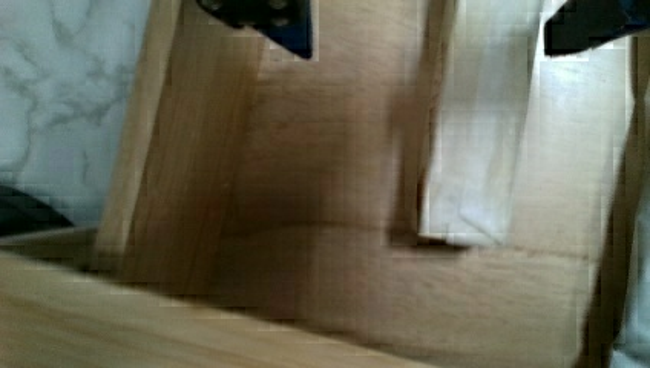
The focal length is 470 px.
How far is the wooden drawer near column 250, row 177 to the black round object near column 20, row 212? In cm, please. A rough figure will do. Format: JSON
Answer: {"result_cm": 12}
